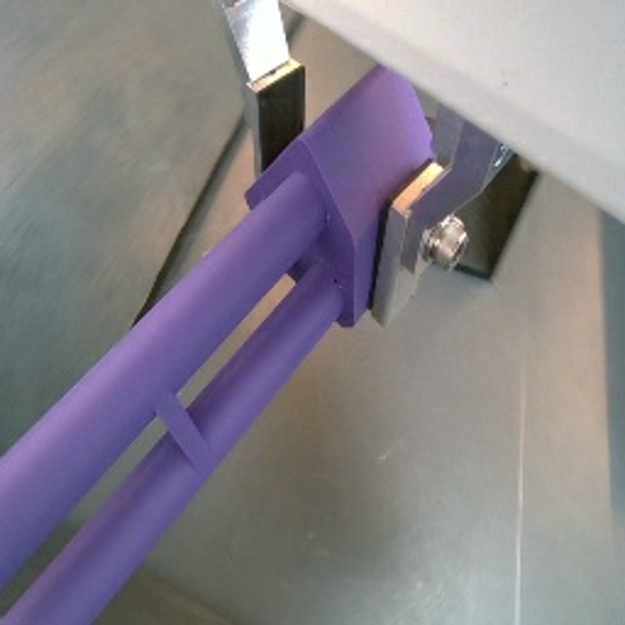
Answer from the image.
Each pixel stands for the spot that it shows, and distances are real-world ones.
The estimated distance from the spot at pixel (447, 211) to the spot at pixel (540, 277) is 21.2 cm.
The direct distance between the spot at pixel (472, 440) and the spot at pixel (64, 115) works out to 29.7 cm.
Measured from the camera, the spot at pixel (108, 40) is 27.2 cm away.
The segment joining the spot at pixel (67, 601) and the spot at pixel (108, 40) has a length of 28.2 cm.
The spot at pixel (472, 440) is at a depth of 22.5 cm.
The camera depth at the spot at pixel (67, 601) is 9.2 cm.
